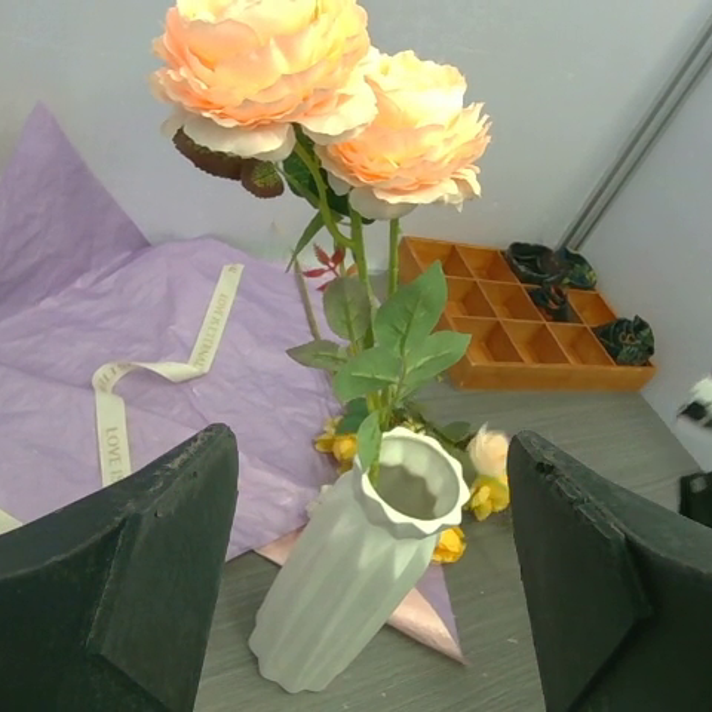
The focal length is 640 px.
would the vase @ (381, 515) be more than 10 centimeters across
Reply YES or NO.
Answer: NO.
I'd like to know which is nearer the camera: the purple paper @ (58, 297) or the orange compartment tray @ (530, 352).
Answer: purple paper
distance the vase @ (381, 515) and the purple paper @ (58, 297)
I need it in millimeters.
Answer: 473
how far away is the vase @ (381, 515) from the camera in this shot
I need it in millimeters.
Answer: 349
